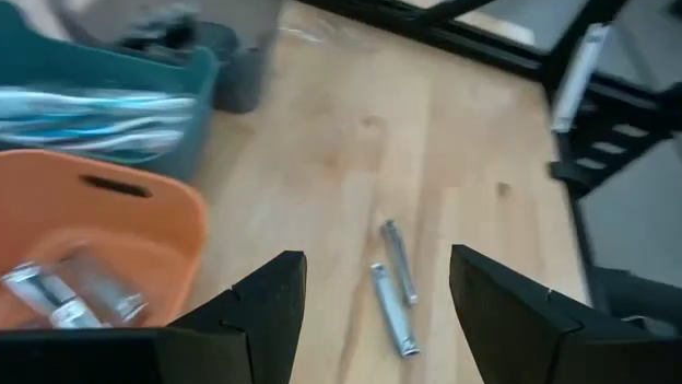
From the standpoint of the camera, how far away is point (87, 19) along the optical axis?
1.185 feet

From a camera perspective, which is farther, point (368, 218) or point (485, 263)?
point (368, 218)

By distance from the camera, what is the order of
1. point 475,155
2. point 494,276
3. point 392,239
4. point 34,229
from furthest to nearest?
point 475,155 > point 392,239 > point 34,229 > point 494,276

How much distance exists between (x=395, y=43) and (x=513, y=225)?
0.332 m

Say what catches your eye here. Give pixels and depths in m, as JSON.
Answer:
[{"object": "orange tray", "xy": [156, 214], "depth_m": 0.259}, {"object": "wooden table", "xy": [320, 138], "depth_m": 0.397}]

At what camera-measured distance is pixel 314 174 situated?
366mm

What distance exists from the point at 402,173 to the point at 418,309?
152mm

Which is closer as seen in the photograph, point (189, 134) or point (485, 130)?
point (189, 134)

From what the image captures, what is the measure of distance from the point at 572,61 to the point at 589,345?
0.601 m

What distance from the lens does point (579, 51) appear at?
50.9 cm

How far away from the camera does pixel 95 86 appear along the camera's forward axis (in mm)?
320

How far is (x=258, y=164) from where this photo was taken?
0.357 meters

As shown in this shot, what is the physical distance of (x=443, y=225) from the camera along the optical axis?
1.195ft

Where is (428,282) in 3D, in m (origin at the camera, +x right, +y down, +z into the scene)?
(0.081, 0.083, 0.322)

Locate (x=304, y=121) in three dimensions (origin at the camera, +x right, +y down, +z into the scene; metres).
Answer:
(-0.042, -0.080, 0.407)

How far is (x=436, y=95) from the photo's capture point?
0.495 meters

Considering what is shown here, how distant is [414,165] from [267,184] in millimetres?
169

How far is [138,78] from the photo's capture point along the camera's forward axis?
320mm
